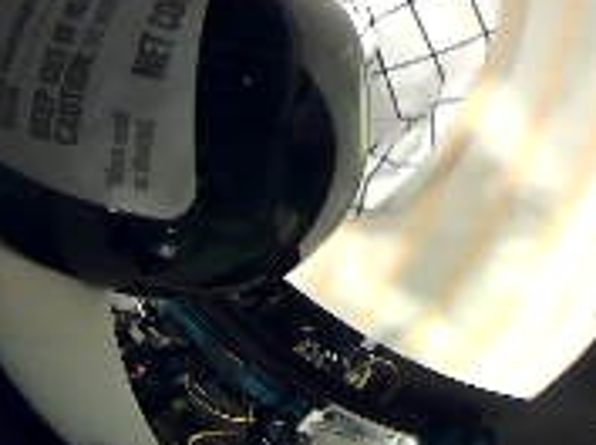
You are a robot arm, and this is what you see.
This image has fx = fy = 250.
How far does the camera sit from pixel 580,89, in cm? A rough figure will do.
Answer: 12 cm.
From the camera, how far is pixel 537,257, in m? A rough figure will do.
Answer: 0.20 m.
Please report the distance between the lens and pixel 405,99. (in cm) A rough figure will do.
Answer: 21 cm.
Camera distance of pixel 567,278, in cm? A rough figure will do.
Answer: 18 cm.
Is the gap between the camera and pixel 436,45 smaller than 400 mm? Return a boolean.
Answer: True
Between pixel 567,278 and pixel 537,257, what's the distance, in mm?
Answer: 47 mm.
